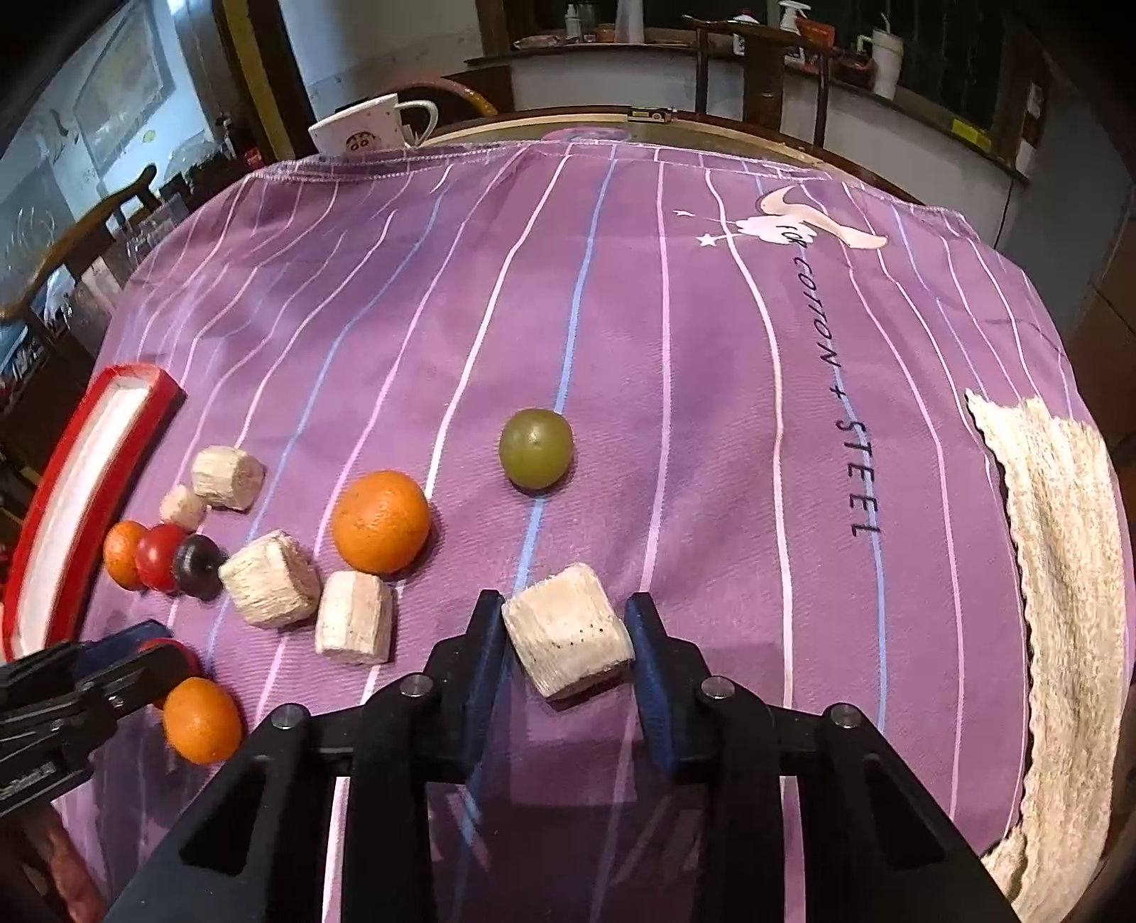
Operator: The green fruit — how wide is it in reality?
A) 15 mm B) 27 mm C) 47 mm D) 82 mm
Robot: B) 27 mm
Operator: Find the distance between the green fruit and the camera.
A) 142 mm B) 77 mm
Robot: A) 142 mm
